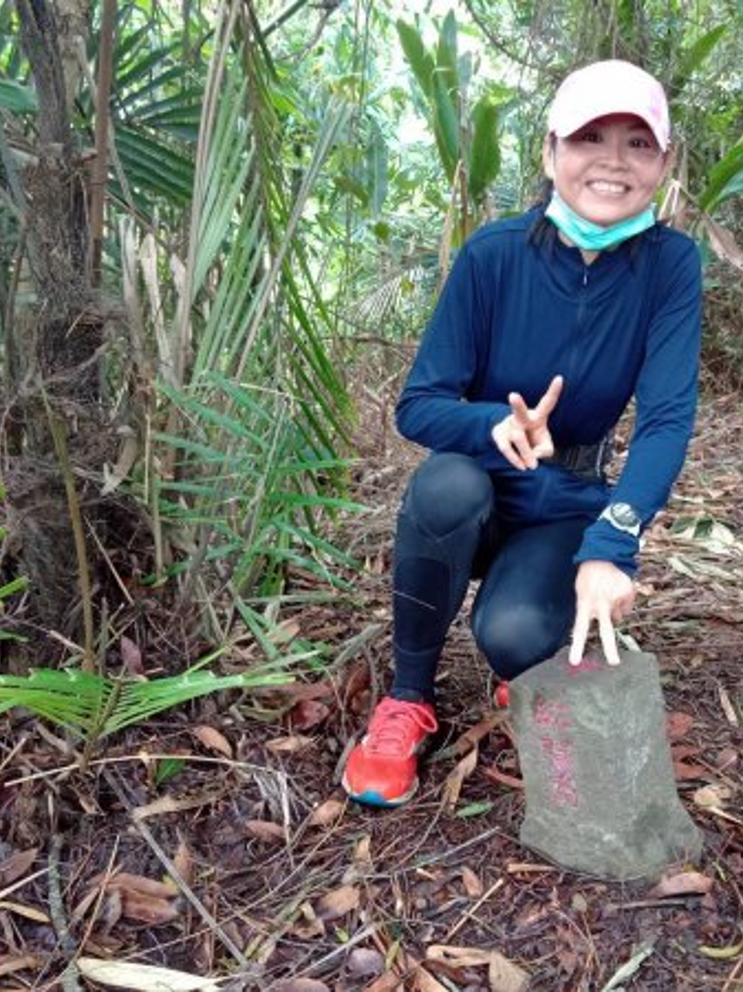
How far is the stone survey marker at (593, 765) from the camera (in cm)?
127.3
